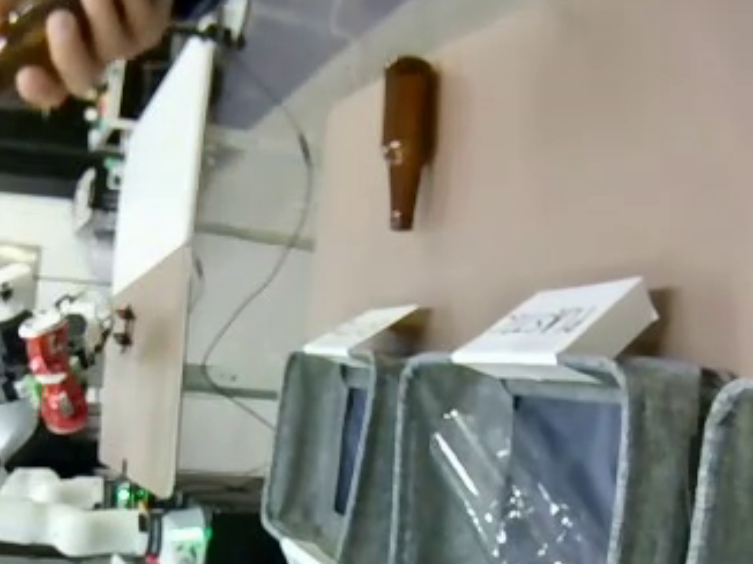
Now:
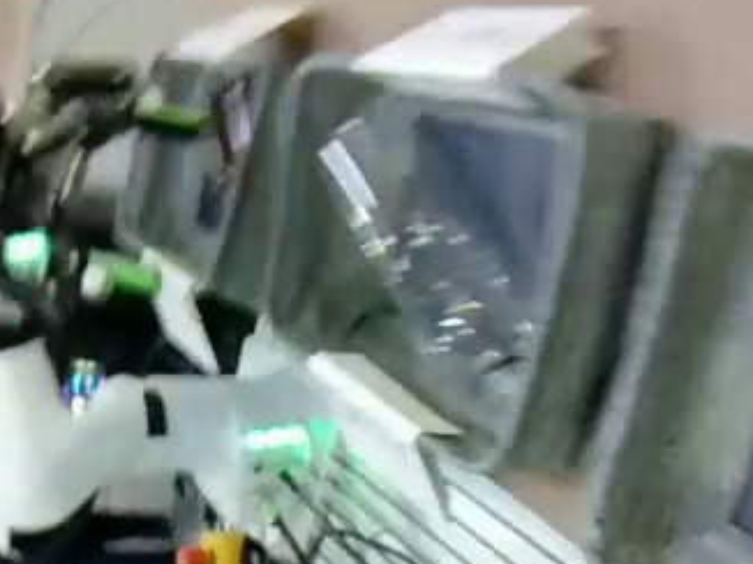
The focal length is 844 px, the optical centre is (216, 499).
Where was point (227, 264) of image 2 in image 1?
[354, 547]
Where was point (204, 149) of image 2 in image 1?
[336, 443]
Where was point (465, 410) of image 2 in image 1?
out of view
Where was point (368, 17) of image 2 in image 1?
[465, 309]
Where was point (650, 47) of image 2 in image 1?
[693, 305]
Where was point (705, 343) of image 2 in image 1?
out of view
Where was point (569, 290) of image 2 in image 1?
[633, 542]
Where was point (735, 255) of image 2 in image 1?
out of view
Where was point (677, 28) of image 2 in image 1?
[713, 283]
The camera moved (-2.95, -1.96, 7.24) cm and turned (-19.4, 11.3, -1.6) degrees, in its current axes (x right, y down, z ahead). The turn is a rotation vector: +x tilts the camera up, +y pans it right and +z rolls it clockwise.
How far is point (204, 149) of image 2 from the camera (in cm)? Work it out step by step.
Same point in image 1: (336, 443)
Lens distortion: too large to triangulate
Estimated depth ≈ 88.8 cm
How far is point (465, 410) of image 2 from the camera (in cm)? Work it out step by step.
Same point in image 1: out of view, so can't triangulate
Estimated depth ≈ 55.9 cm
